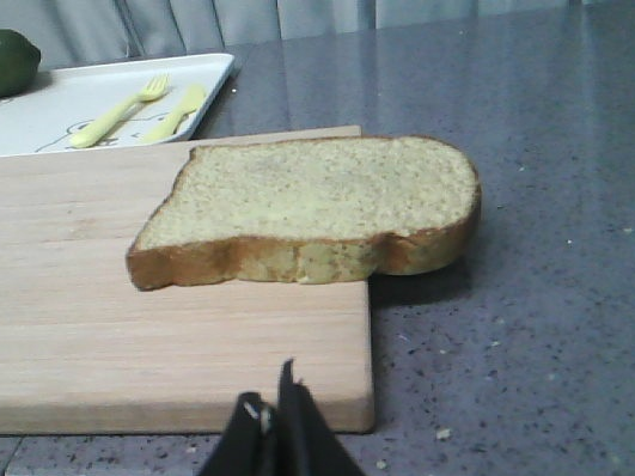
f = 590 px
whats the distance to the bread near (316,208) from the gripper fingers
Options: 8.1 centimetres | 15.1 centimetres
15.1 centimetres
